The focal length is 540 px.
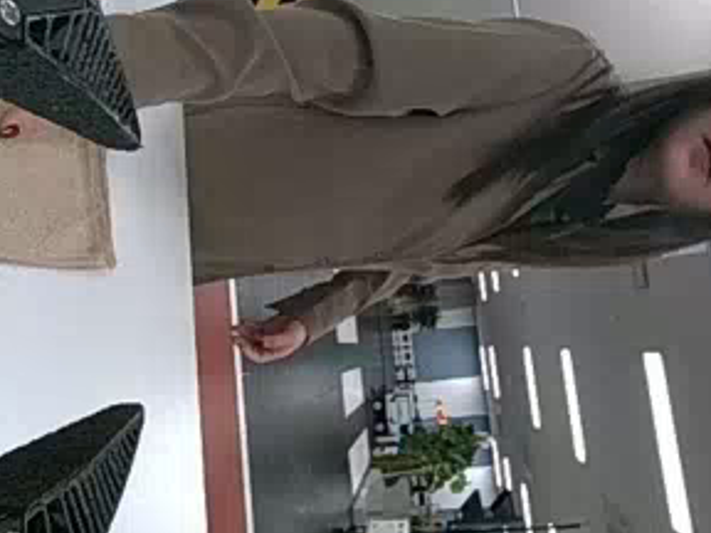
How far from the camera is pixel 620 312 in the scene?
439.2cm

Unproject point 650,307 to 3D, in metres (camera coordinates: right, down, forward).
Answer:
(2.110, 0.293, 3.831)

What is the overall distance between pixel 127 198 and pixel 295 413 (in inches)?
157.24

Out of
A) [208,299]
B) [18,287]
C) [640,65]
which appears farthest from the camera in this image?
[208,299]

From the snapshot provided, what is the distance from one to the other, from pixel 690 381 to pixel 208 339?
293.0cm

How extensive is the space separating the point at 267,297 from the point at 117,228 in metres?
3.532

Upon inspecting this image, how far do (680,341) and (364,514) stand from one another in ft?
13.641

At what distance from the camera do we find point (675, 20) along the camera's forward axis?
6.974 ft

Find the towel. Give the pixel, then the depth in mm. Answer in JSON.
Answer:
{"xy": [16, 208], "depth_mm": 371}

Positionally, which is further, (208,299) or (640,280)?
(640,280)

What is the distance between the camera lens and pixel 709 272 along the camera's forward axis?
2995mm

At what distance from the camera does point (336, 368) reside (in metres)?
6.446

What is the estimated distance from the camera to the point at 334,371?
6306 mm

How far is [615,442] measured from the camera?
4862mm

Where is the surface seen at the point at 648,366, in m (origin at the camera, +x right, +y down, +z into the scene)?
(2.130, 0.730, 3.892)

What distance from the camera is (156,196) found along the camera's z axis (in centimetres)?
59.8

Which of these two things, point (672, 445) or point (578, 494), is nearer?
point (672, 445)

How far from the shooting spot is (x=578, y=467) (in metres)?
6.163
